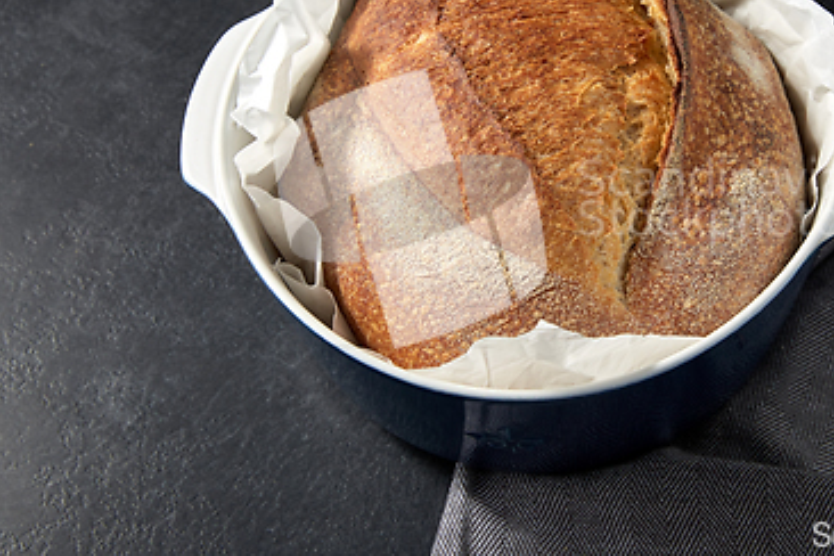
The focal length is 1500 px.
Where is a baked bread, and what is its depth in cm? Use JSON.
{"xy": [543, 151], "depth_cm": 58.9}
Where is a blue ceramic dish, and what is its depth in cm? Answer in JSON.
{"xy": [557, 409], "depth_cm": 56.4}
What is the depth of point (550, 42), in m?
0.61
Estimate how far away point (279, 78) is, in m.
0.62
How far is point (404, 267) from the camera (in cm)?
58.5
